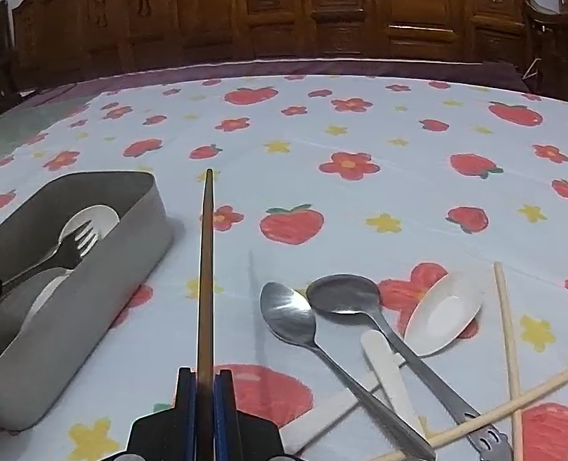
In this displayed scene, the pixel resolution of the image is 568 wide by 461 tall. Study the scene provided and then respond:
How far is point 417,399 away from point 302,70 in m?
1.05

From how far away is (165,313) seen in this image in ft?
0.86

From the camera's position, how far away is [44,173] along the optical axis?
49.5 cm

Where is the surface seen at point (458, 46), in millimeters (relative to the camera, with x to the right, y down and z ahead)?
(528, -541, 1080)

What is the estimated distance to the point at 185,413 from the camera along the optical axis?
9.2 cm

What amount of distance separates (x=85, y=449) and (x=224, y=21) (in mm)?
1389

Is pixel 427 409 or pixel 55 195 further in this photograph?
pixel 55 195

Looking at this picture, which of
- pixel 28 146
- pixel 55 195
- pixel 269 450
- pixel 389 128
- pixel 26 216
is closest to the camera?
pixel 269 450

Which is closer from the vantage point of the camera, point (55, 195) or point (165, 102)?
point (55, 195)

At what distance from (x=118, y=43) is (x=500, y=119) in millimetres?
1457

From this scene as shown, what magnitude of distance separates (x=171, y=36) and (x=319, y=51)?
54.3 centimetres

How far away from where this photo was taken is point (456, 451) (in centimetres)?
16.9

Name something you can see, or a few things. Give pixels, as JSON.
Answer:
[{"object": "brown wooden chopstick", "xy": [205, 297]}]

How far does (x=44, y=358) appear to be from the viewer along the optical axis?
7.77 inches

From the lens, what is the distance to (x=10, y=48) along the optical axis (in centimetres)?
164.0

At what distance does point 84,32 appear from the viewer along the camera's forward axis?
148.0 centimetres

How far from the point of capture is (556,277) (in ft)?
0.83

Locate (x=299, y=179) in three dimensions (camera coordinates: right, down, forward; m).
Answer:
(0.015, -0.047, 0.386)
